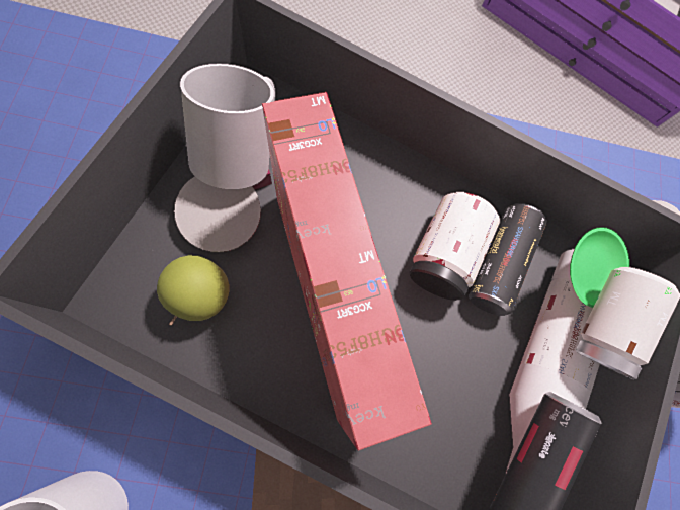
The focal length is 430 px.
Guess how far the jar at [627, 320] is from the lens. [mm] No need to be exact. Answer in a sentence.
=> The camera is 387 mm from the jar at [627, 320].
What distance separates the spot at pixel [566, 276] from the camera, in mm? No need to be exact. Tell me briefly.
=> Looks like 487 mm.
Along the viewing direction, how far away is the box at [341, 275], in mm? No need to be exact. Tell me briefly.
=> Approximately 322 mm.
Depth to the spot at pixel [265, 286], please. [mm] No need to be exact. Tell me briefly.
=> 513 mm from the camera.
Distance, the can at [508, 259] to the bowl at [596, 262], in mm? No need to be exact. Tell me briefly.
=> Approximately 93 mm.
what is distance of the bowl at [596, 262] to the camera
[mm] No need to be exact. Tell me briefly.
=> 459 mm or so.
